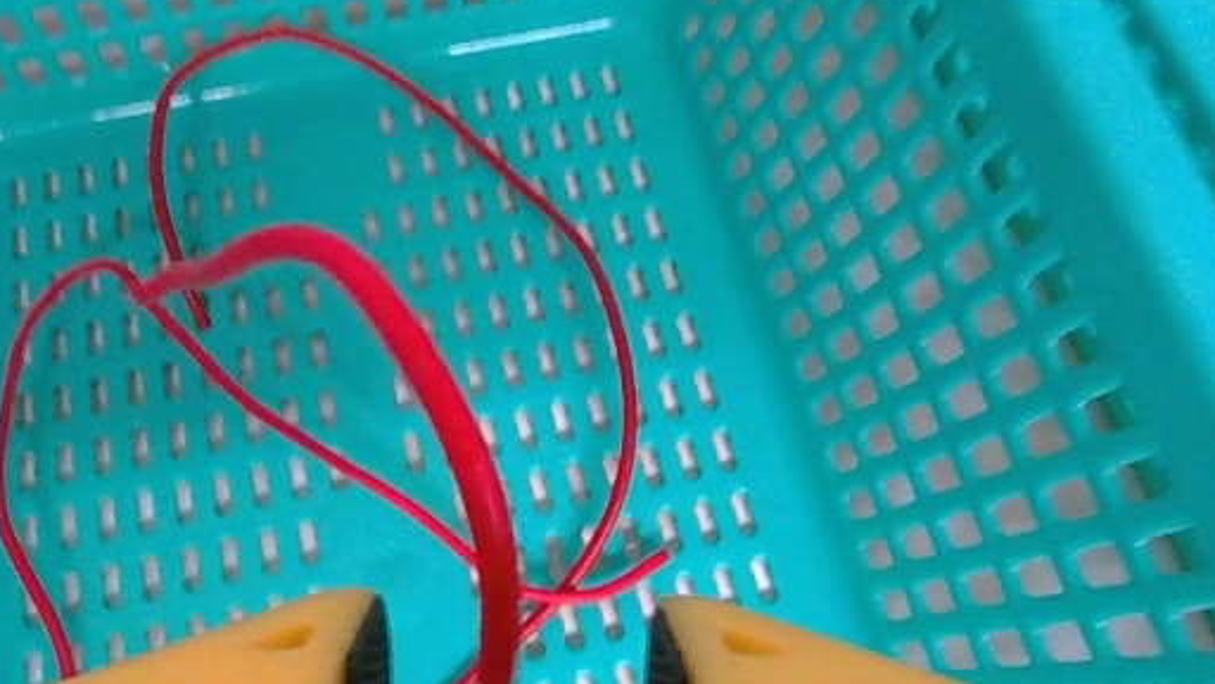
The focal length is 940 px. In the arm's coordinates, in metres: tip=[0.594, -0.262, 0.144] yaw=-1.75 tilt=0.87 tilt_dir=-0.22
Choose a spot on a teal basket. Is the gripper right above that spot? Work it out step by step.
Teal basket: at (902, 157)
Where the gripper would land: (495, 676)
Offset right in the picture ~ 0.074 m
Offset up in the picture ~ 0.088 m
Picture right, in the arm's axes = (cos(yaw), sin(yaw)) = (cos(-1.75), sin(-1.75)) = (-0.178, -0.984)
Picture up, in the arm's axes = (-sin(yaw), cos(yaw)) = (0.984, -0.178)
Move = offset right * picture right + offset up * picture up = 0.074 * (-0.178, -0.984) + 0.088 * (0.984, -0.178) = (0.073, -0.088) m
New position = tip + move = (0.594, -0.262) + (0.073, -0.088) = (0.667, -0.350) m
Length of the move = sqrt(0.073**2 + (-0.088)**2) = 0.114 m
Lined up (within 0.02 m)? 0.114 >= 0.02, so no
